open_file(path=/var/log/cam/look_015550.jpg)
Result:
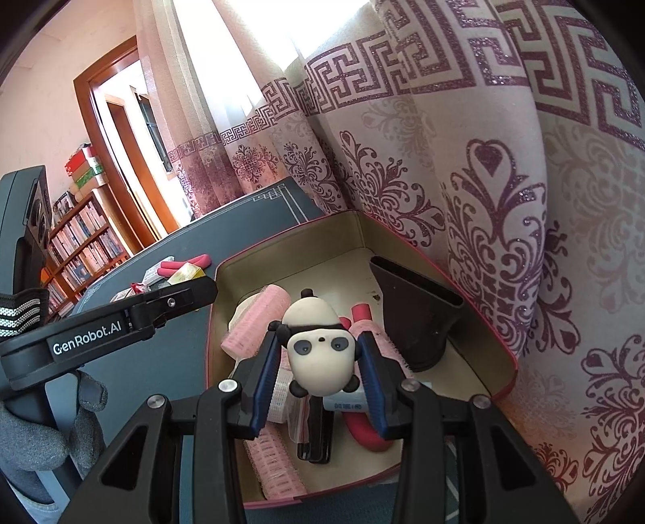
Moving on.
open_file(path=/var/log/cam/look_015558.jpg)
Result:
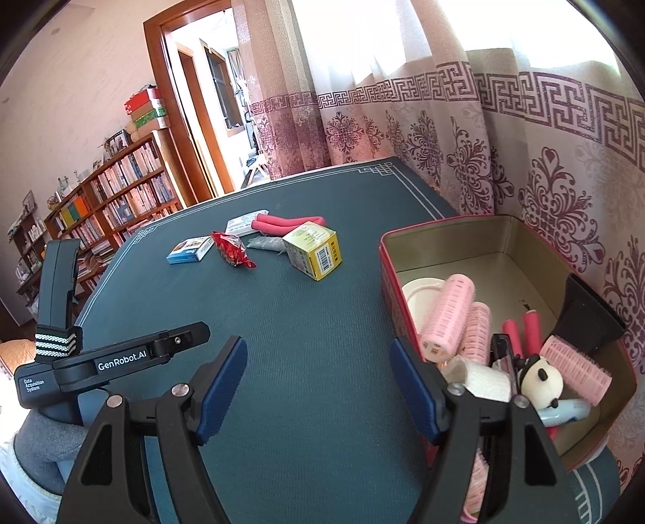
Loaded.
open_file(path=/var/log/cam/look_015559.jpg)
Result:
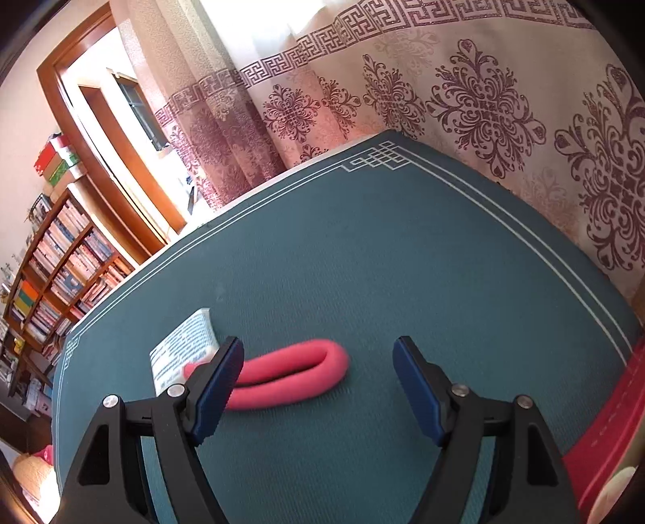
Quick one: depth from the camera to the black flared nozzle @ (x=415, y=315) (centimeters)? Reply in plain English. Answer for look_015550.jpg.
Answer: The camera sees the black flared nozzle @ (x=415, y=315) at a depth of 14.1 centimeters.
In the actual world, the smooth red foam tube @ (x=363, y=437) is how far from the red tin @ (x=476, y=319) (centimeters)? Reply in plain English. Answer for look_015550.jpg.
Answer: The distance from the smooth red foam tube @ (x=363, y=437) to the red tin @ (x=476, y=319) is 10.2 centimeters.
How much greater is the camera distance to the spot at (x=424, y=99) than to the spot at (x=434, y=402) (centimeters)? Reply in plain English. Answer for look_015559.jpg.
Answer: The spot at (x=424, y=99) is farther from the camera than the spot at (x=434, y=402) by 13.5 centimeters.
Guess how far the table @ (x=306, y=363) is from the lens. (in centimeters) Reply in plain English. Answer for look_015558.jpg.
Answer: The camera sees the table @ (x=306, y=363) at a depth of 21.2 centimeters.
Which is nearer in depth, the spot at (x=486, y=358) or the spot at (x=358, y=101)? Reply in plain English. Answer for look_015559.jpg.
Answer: Between the spot at (x=486, y=358) and the spot at (x=358, y=101), the one closer to the camera is the spot at (x=486, y=358).
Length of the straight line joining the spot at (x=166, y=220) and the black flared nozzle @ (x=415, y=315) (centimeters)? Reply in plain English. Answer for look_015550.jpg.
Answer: The segment joining the spot at (x=166, y=220) and the black flared nozzle @ (x=415, y=315) has a length of 279.4 centimeters.
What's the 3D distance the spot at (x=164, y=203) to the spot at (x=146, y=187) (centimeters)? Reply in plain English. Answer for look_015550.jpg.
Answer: Straight-line distance, the spot at (x=164, y=203) to the spot at (x=146, y=187): 29.7 centimeters.
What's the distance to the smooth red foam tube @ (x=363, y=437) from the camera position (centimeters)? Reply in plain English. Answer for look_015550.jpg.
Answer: The depth at the smooth red foam tube @ (x=363, y=437) is 12.8 centimeters.
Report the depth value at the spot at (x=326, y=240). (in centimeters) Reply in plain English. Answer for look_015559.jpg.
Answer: The spot at (x=326, y=240) has a depth from the camera of 21.7 centimeters.
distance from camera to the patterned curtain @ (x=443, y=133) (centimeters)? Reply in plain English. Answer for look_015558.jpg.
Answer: The patterned curtain @ (x=443, y=133) lies at roughly 29.5 centimeters from the camera.
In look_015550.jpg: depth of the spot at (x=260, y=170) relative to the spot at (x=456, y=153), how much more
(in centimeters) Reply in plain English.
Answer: Depth-wise, the spot at (x=260, y=170) exceeds the spot at (x=456, y=153) by 69.9 centimeters.
